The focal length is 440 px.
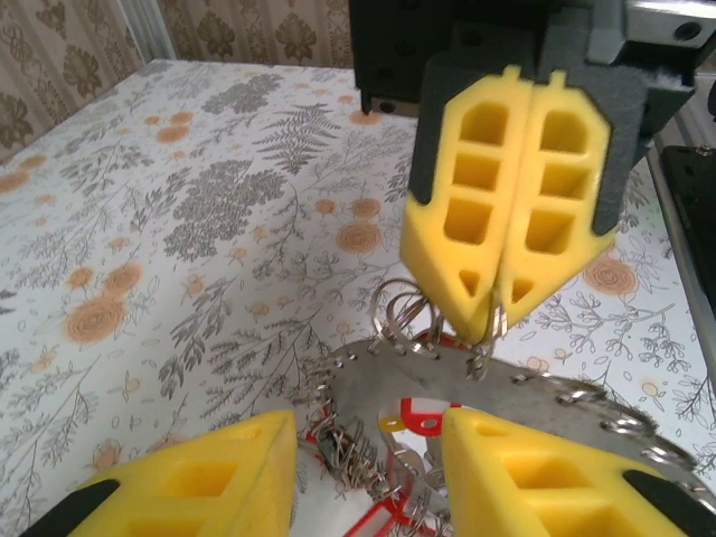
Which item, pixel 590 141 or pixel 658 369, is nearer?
pixel 590 141

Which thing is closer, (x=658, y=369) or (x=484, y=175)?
(x=484, y=175)

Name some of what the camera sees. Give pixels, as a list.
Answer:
- keyring (423, 423)
- keys (360, 461)

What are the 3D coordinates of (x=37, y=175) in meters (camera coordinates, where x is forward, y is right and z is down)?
(0.486, -0.366, -0.106)

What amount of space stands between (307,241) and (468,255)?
29.0 cm

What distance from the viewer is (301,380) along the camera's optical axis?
0.290 metres

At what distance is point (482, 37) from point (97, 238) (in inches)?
15.96

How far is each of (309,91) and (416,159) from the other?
1.765 ft

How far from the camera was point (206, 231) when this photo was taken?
15.83 inches

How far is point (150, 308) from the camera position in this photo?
341mm

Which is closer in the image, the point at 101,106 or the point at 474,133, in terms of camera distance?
the point at 474,133

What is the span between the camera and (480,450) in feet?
0.232

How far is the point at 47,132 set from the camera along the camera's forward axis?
0.597 metres

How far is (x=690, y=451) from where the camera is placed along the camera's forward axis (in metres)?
0.244

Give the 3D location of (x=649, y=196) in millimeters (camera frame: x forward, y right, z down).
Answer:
(399, 266, -67)

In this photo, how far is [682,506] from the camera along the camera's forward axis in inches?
2.21

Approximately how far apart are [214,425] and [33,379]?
14.3 centimetres

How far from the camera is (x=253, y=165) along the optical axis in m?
0.473
